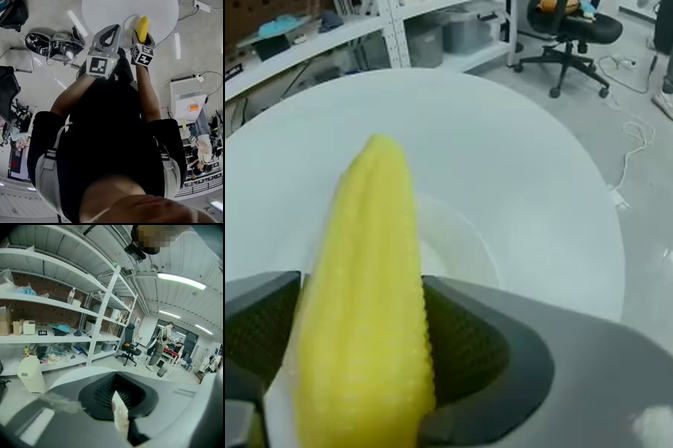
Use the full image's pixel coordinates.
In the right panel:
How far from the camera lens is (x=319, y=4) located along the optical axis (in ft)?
2.50

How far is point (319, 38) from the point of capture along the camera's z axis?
0.58 metres

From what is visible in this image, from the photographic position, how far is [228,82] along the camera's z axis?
44.5 centimetres

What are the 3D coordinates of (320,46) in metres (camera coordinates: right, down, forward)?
(-0.446, -0.682, 0.585)

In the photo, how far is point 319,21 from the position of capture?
75.6 cm

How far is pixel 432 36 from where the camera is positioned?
94.9 centimetres

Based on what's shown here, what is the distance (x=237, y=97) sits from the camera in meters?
0.80

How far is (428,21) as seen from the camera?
3.072ft

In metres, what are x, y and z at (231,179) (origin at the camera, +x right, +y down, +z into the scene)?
(-0.262, -0.042, 0.185)

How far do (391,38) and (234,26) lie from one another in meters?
0.95

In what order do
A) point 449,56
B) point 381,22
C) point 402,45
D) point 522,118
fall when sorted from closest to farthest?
1. point 522,118
2. point 381,22
3. point 402,45
4. point 449,56

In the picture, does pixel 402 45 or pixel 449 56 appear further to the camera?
pixel 449 56

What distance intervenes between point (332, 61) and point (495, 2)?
1132 millimetres

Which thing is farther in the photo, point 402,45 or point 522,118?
point 402,45

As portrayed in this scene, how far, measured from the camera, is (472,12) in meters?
0.99

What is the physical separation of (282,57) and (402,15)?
569 millimetres

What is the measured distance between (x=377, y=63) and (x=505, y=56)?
1.01 metres
